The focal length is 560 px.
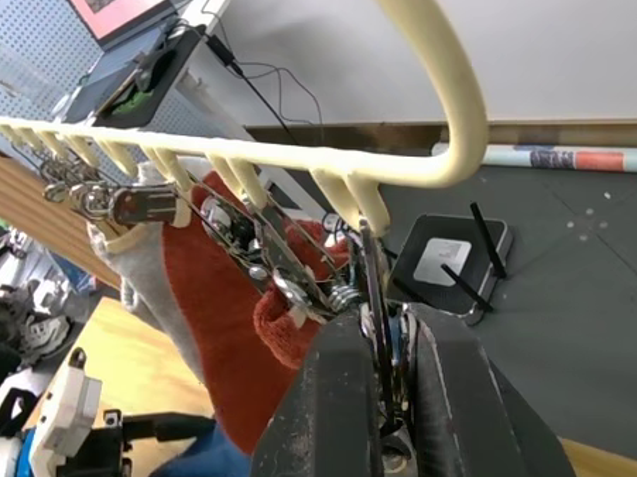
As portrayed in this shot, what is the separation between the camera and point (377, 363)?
3.59 inches

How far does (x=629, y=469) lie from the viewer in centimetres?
28.9

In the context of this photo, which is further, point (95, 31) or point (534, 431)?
point (95, 31)

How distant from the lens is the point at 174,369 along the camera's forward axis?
55.1 cm

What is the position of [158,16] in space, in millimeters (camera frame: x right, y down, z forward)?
(-385, -537, 1364)

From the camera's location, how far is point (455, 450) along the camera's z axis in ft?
0.204

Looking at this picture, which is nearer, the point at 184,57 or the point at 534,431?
the point at 534,431

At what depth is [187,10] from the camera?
4.241 ft

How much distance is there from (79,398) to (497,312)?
0.983m

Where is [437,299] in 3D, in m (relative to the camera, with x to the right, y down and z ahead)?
(0.267, 0.138, 1.225)

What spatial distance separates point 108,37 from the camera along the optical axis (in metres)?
1.502

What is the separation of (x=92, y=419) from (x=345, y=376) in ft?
1.133

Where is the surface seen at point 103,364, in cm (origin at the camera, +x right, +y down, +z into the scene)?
(-24.6, 14.6, 63.2)

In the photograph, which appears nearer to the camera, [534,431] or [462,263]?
[534,431]

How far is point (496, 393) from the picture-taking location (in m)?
0.069

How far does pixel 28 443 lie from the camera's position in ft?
1.223

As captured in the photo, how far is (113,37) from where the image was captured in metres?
1.488

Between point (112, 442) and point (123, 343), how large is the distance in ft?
0.847

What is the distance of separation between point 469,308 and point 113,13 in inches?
45.21

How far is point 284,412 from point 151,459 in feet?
1.556

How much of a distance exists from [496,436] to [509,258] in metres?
1.251
